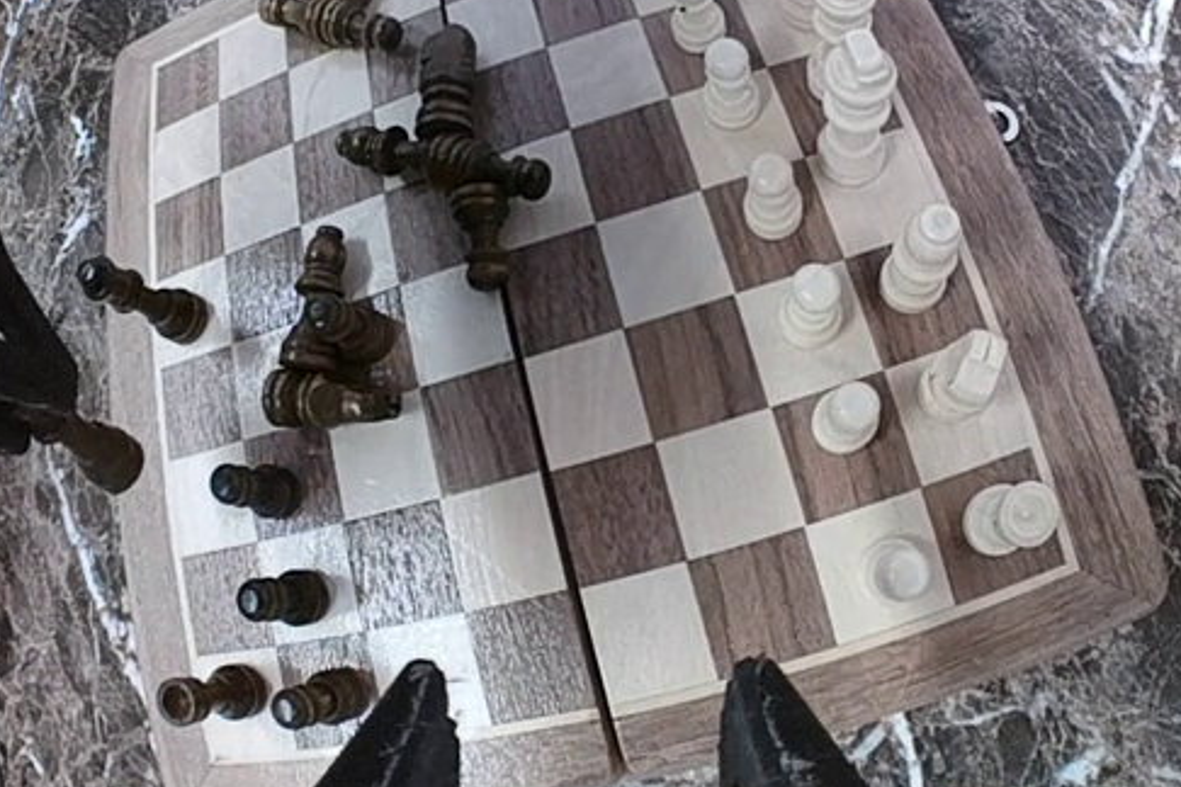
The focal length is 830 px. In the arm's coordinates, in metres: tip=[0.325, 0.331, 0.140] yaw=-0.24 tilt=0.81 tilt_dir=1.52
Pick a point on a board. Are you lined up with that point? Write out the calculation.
Board: at (599, 511)
Where the gripper would land if lowered straight down: (671, 630)
Offset right in the image: about -0.018 m
Offset up in the image: about 0.031 m
Image right, in the arm's axes = (cos(yaw), sin(yaw)) = (cos(-0.24), sin(-0.24)) = (0.971, -0.238)
Image up, in the arm's axes = (-sin(yaw), cos(yaw)) = (0.238, 0.971)
Move = offset right * image right + offset up * image up = -0.018 * (0.971, -0.238) + 0.031 * (0.238, 0.971) = (-0.010, 0.034) m
Target = tip + move = (0.325, 0.331) + (-0.010, 0.034) = (0.315, 0.365) m
Distance to move = sqrt((-0.010)^2 + 0.034^2) = 0.035 m
Lined up (within 0.02 m)? 0.035 >= 0.02, so no
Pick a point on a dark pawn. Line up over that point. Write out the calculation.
Dark pawn: at (270, 491)
Where the gripper would land if lowered straight down: (671, 630)
Offset right in the image: about -0.106 m
Offset up in the image: about 0.034 m
Image right, in the arm's axes = (cos(yaw), sin(yaw)) = (cos(-0.24), sin(-0.24)) = (0.971, -0.238)
Image up, in the arm's axes = (-sin(yaw), cos(yaw)) = (0.238, 0.971)
Move = offset right * image right + offset up * image up = -0.106 * (0.971, -0.238) + 0.034 * (0.238, 0.971) = (-0.095, 0.058) m
Target = tip + move = (0.325, 0.331) + (-0.095, 0.058) = (0.230, 0.389) m
Distance to move = sqrt((-0.095)^2 + 0.058^2) = 0.111 m
Lined up before moving (within 0.02 m)? 0.111 >= 0.02, so no
